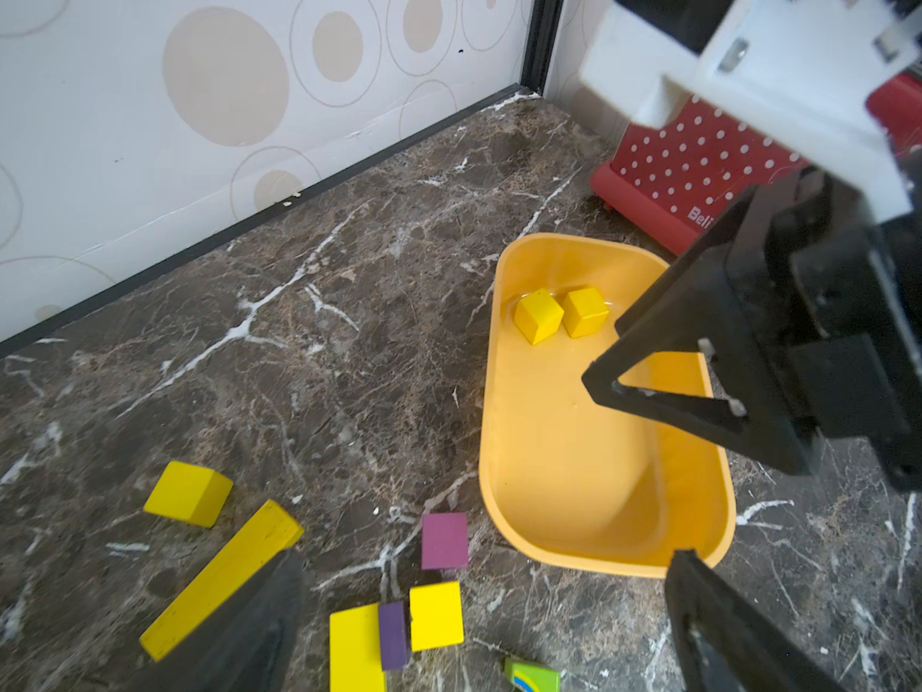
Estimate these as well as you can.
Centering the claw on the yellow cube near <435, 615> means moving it 2.9 cm to the left and 14.8 cm down.
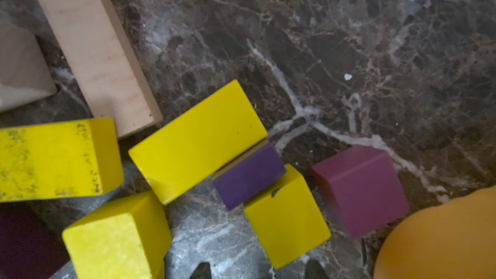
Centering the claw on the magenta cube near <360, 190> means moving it 4.5 cm to the right and 2.3 cm up.
